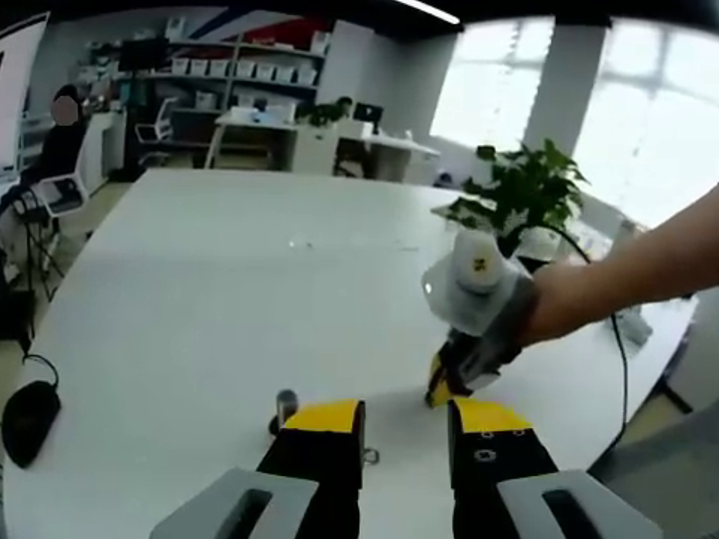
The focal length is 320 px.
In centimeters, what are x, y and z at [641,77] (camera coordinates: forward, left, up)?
(137.4, -215.7, 153.5)

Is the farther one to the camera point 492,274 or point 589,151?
point 589,151

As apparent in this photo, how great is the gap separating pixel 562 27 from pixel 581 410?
3.41m

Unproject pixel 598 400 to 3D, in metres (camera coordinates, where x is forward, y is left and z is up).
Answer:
(0.360, -0.363, -0.212)

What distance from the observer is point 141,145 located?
3311 millimetres

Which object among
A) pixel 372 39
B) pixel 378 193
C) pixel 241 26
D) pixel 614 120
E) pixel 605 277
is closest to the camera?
pixel 605 277

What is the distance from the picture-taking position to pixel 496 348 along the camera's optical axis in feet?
0.81

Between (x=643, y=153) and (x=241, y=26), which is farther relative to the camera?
(x=241, y=26)

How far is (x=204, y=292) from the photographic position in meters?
0.44

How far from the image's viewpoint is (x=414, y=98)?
14.024 ft

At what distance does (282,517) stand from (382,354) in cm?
37.0

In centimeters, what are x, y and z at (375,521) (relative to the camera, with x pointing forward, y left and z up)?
(20.9, -0.5, -21.6)

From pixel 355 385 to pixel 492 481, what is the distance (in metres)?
0.31

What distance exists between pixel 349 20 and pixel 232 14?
6.505ft

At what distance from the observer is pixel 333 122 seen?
9.721 feet

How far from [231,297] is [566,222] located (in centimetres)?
100.0

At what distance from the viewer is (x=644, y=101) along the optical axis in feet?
4.64

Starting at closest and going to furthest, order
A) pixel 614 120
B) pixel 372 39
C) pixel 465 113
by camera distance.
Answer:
pixel 614 120 < pixel 465 113 < pixel 372 39

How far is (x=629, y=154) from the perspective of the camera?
1.65 metres

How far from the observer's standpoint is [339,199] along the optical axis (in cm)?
97.1

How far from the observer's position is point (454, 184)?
3544mm

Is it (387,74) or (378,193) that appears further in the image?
(387,74)

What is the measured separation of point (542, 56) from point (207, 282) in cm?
348.0
